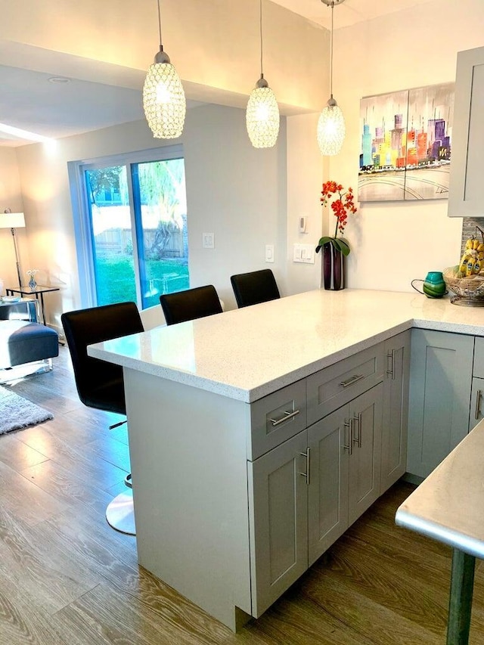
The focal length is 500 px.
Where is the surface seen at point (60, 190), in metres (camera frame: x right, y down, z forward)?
(-2.05, -1.48, 5.63)

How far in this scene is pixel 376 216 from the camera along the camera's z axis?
300cm

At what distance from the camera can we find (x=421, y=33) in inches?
105

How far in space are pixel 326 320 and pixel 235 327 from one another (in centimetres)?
43

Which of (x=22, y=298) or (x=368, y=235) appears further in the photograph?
(x=22, y=298)

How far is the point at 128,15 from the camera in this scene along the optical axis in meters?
1.96

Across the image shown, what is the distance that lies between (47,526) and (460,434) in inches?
77.8

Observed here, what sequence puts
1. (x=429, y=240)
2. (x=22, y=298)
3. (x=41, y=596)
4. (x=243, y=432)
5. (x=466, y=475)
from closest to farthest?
1. (x=466, y=475)
2. (x=243, y=432)
3. (x=41, y=596)
4. (x=429, y=240)
5. (x=22, y=298)

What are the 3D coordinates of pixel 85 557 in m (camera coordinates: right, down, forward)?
(-0.66, 0.99, 2.11)

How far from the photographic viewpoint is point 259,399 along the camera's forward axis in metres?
1.50

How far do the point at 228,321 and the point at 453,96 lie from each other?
1.65 metres

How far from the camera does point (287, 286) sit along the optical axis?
343cm

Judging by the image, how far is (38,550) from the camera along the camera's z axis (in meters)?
2.17

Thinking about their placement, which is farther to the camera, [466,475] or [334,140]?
[334,140]

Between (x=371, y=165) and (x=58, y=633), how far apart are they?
271 cm

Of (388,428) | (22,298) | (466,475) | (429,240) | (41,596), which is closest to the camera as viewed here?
(466,475)

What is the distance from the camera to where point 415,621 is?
173cm

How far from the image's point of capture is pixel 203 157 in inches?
155

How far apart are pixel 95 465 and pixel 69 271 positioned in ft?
11.1

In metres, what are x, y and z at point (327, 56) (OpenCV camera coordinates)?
(0.52, -1.60, 3.01)

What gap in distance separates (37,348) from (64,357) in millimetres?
735

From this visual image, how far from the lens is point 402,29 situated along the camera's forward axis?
2.71m

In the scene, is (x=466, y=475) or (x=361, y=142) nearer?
(x=466, y=475)
